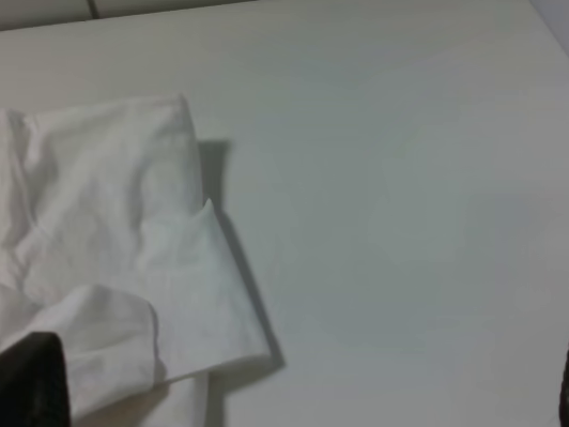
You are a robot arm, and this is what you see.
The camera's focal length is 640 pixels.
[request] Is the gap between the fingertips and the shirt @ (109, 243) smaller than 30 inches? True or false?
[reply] True
